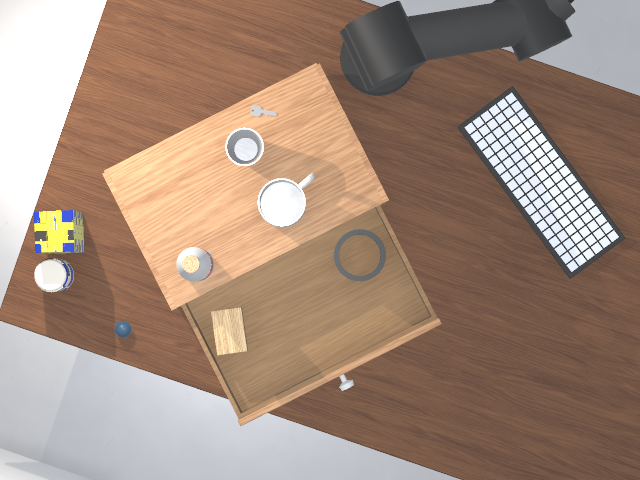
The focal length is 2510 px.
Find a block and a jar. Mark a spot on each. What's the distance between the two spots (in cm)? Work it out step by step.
Block: at (229, 331), depth ~ 455.4 cm
Jar: at (54, 275), depth ~ 459.9 cm
Offset in the image plane ~ 33.8 cm
Depth offset = 459.9 - 455.4 = 4.5 cm
Distance = sqrt(offset in the image plane**2 + depth offset**2) = sqrt(33.8**2 + 4.5**2) = 34.1 cm
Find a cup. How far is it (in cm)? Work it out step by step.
Location: (244, 146)
Opposite edges: (231, 160), (257, 134)
Span in the image = sqrt((257 - 231)**2 + (160 - 134)**2) = 37 px
True span ~ 6.6 cm
Distance from the camera = focal length * true span / span in the image = 2510 * 6.6 / 37 = 447.7 cm
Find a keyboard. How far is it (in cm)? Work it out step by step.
Location: (541, 182)
Opposite edges: (484, 106), (597, 258)
Span in the image = sqrt((597 - 484)**2 + (258 - 106)**2) = 189 px
True span ~ 35.8 cm
Distance from the camera = focal length * true span / span in the image = 2510 * 35.8 / 189 = 475.4 cm
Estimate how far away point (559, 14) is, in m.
4.58
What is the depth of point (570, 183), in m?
4.72
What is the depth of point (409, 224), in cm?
473.8
